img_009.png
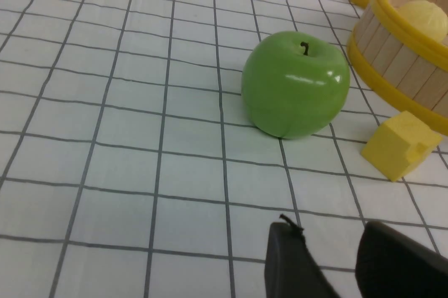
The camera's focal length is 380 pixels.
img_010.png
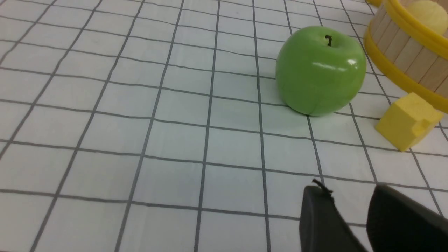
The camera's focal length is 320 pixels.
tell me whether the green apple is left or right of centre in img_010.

Right.

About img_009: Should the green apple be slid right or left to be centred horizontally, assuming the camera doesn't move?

Left.

